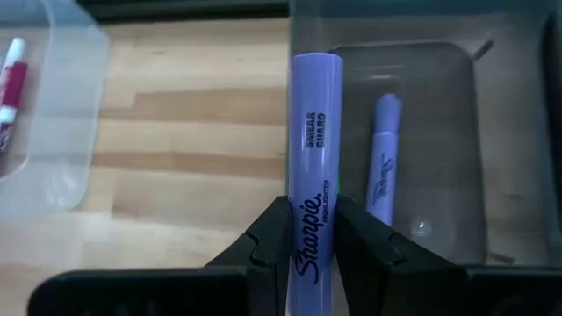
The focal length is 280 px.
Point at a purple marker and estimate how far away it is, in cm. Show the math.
Position in the image: (314, 106)
Endpoints: (288, 183), (337, 185)
Span in pixels = √((337 - 288)² + (185 - 183)²) = 49 px
Actual span ≈ 1.6 cm
Depth = focal length · actual span / span in pixels = 280 · 1.6 / 49 = 9.1 cm
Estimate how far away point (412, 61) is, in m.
0.22
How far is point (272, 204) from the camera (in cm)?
9.5
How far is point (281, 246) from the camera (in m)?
0.07
